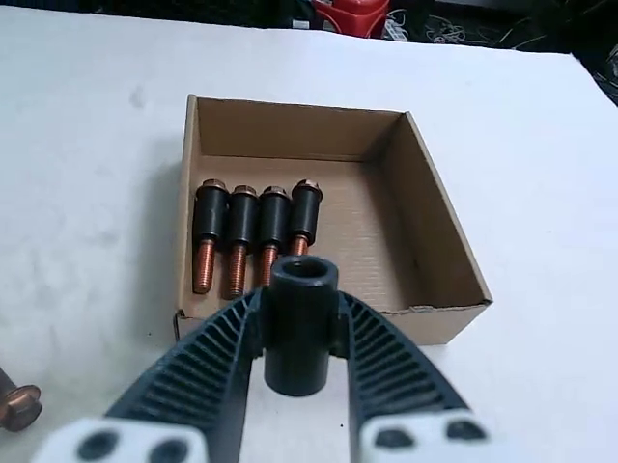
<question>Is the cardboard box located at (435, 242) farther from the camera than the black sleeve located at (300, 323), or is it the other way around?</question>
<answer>The cardboard box</answer>
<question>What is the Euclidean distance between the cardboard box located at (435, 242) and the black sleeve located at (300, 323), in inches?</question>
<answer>6.2 in</answer>
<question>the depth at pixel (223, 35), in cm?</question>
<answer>41.0 cm</answer>
